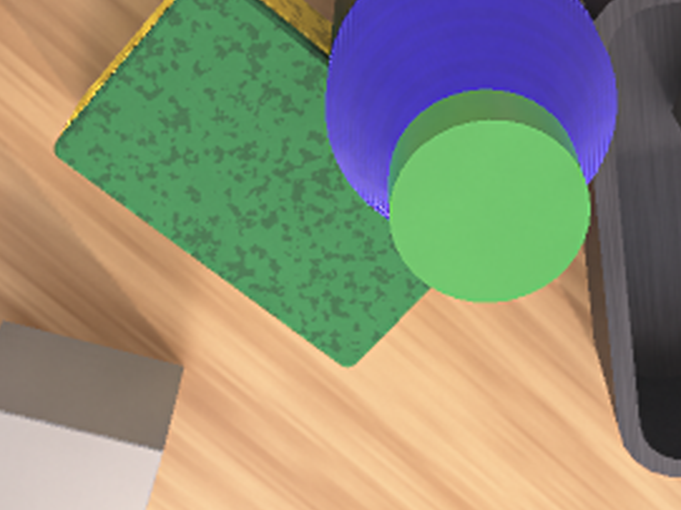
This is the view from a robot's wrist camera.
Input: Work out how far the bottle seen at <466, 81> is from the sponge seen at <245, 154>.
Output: 11.5 cm
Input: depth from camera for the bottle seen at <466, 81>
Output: 21.5 cm
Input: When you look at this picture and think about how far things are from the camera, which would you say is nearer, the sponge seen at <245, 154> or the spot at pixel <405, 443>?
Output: the sponge seen at <245, 154>
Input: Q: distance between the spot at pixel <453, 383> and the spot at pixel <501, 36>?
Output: 17.9 cm
